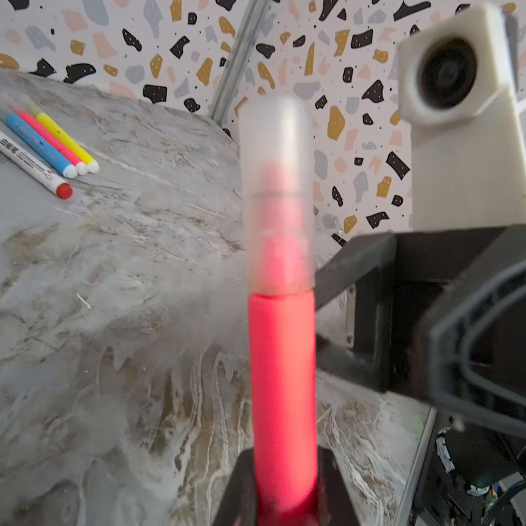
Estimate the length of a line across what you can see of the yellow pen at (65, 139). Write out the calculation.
Physical size ≈ 13.3 cm
Endpoints: (20, 96), (98, 171)
Size in the image = √((98 − 20)² + (171 − 96)²) = 108 px
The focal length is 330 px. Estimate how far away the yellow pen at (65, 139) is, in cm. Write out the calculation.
Depth = focal length × physical size / size in the image = 330 × 13.3 / 108 = 40.6 cm
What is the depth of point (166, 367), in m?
0.276
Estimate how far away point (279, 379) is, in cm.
7.0
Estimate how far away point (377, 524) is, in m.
0.284
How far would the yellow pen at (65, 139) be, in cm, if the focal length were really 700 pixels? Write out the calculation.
Depth = focal length × physical size / size in the image = 700 × 13.3 / 108 = 86.2 cm
